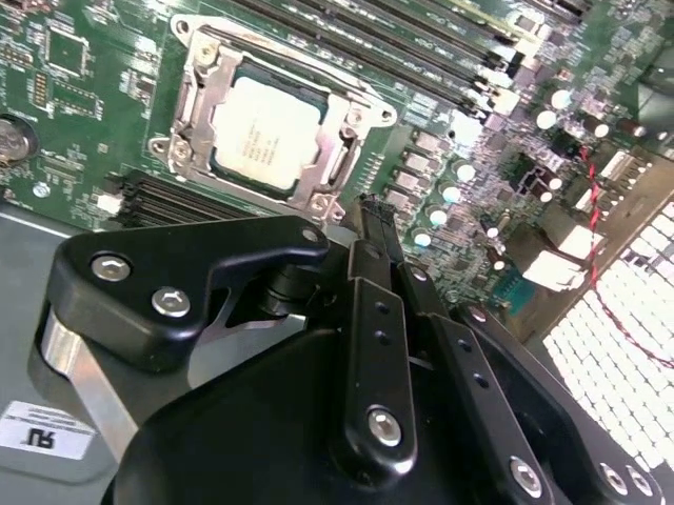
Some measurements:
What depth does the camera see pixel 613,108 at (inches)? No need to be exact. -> 7 in or so.
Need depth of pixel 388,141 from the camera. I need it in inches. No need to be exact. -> 8 in, roughly.
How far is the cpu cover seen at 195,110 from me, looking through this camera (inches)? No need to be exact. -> Estimated at 7 in.
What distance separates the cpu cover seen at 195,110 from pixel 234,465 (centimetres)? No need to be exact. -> The distance is about 16 cm.
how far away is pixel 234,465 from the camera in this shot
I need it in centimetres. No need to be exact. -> Its depth is about 6 cm.
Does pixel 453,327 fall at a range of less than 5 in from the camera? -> Yes
